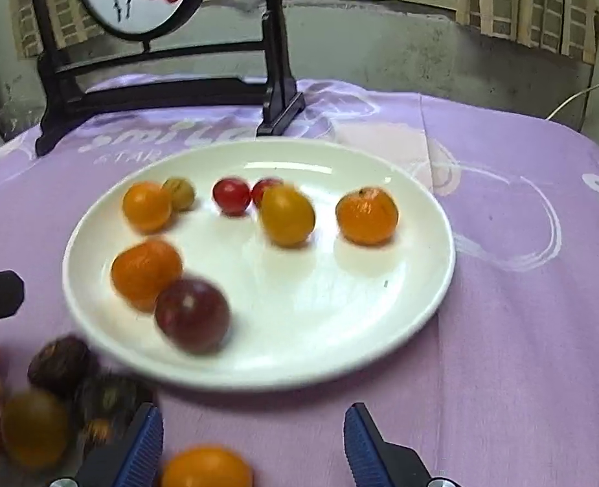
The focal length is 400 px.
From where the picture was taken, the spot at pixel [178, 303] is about 18.5 centimeters away.
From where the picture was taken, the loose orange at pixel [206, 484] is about 12.7 centimeters away.
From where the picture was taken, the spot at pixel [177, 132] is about 45.8 centimeters away.
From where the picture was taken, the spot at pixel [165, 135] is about 45.2 centimeters away.
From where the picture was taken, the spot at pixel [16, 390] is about 18.3 centimeters away.
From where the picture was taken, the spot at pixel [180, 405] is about 18.4 centimeters away.
